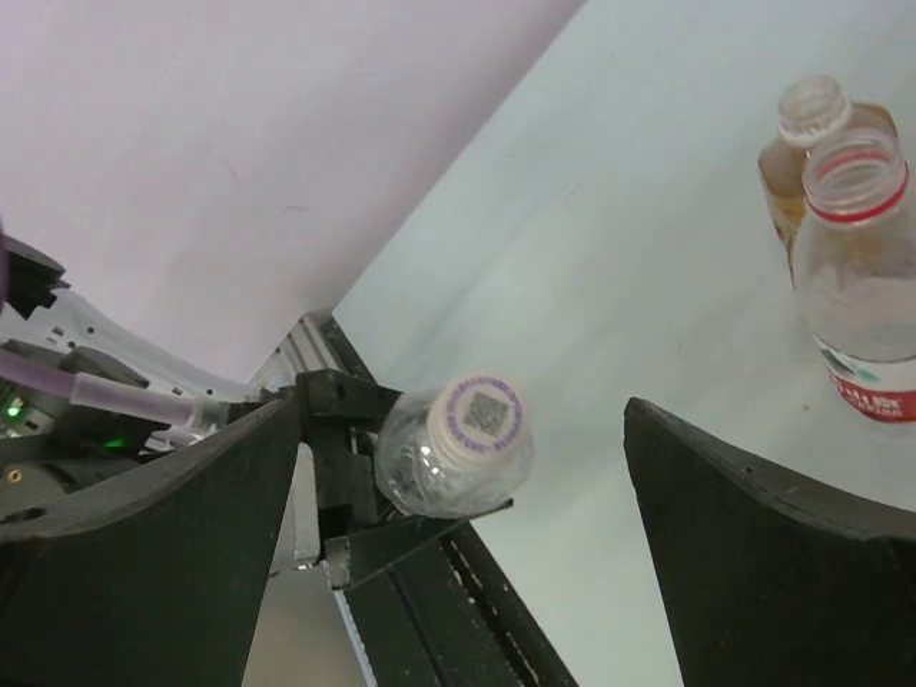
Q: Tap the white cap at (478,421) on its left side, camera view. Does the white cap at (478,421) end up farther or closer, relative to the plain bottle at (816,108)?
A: Closer
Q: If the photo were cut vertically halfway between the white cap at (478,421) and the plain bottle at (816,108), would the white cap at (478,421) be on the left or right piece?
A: Left
